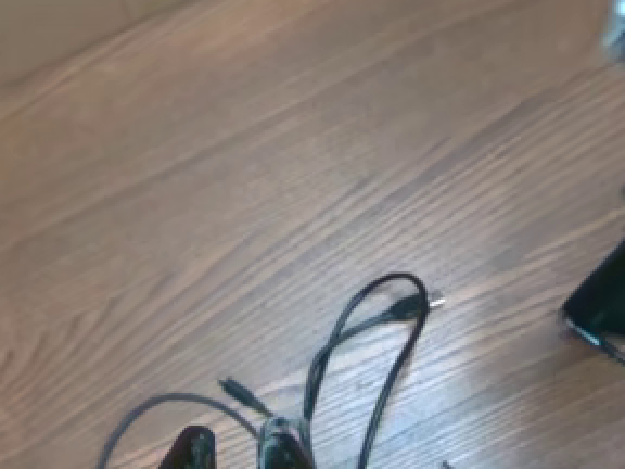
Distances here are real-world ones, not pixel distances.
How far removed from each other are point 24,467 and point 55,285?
146 millimetres

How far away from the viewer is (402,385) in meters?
0.532

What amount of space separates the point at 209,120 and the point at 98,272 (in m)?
0.168

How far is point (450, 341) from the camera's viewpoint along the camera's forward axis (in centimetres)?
54.2

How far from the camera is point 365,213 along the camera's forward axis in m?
0.586

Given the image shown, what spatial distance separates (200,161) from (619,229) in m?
0.343

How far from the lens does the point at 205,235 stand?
58.8 cm

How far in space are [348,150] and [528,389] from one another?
236 mm

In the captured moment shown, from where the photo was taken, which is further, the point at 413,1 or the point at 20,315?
the point at 413,1

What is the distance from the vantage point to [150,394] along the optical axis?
1.768 ft

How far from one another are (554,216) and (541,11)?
0.202 metres

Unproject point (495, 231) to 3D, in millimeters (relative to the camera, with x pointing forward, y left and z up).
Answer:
(573, -143, 3)

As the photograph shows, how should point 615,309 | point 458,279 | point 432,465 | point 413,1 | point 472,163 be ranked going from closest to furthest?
point 615,309, point 432,465, point 458,279, point 472,163, point 413,1

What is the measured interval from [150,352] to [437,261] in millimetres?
237

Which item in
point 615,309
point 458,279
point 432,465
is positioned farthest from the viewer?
point 458,279

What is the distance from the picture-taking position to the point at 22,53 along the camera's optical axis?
2.104 feet

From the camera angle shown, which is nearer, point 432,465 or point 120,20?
point 432,465

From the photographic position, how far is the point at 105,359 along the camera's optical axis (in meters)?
0.552

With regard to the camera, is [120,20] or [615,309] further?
[120,20]

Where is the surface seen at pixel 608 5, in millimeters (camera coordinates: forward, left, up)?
(649, -263, 205)

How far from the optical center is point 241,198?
0.598 m

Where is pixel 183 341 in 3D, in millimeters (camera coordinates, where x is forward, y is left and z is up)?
(554, 103, -85)

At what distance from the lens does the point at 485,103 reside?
618 mm
